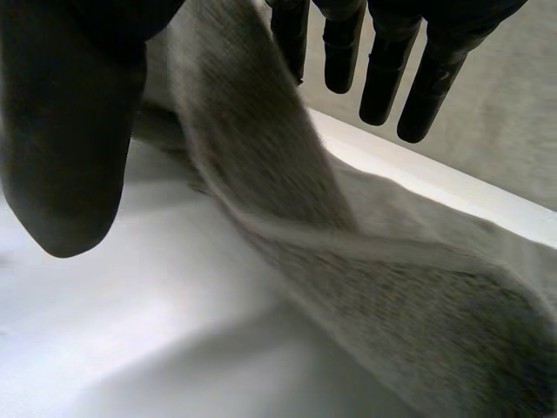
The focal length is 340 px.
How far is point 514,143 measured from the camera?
56.9cm

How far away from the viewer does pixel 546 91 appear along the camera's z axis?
1.733 ft

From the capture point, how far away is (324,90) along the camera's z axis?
0.803 metres

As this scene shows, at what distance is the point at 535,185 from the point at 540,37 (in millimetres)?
227

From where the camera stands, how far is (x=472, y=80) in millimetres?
594

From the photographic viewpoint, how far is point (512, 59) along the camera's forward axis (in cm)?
55.0

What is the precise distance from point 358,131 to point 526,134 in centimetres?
29.8

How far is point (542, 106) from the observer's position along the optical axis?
53.4 cm

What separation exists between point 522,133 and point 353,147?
0.897 ft

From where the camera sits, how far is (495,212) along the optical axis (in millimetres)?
508

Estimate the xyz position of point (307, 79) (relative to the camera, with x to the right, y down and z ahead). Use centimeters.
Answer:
(7.8, -30.8, 83.5)

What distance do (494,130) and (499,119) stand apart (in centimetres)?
1.8

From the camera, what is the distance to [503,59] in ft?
1.827

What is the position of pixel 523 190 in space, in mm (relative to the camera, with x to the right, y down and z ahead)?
(418, -27, 573)

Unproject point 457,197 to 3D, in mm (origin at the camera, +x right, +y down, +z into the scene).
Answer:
(281, -14, 526)

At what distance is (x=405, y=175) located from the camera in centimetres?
56.6

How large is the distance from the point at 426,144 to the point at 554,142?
7.77 inches

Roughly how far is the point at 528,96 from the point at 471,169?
14.2cm

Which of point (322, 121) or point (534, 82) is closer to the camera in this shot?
point (534, 82)

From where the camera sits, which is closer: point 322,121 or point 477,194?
point 477,194
